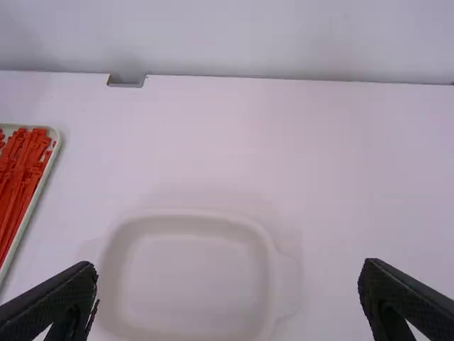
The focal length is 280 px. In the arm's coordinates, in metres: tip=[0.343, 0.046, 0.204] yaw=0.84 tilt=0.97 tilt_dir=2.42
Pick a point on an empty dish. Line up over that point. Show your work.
Empty dish: at (195, 273)
Spot straight below the gripper: (234, 314)
Error right in the image ≈ -0.045 m
Error up in the image ≈ 0.043 m
Image right, in the arm's axes = (cos(yaw), sin(yaw)) = (cos(0.84), sin(0.84)) = (0.667, 0.745)
Image up, in the arm's axes = (-sin(yaw), cos(yaw)) = (-0.745, 0.667)
Move = error right * image right + error up * image up = -0.045 * (0.667, 0.745) + 0.043 * (-0.745, 0.667) = (-0.062, -0.005) m
Goal = tip + move = (0.343, 0.046) + (-0.062, -0.005) = (0.281, 0.041) m
Length of the move = sqrt((-0.062)^2 + (-0.005)^2) = 0.062 m
Lined up before moving (within 0.02 m)? 0.062 >= 0.02, so no
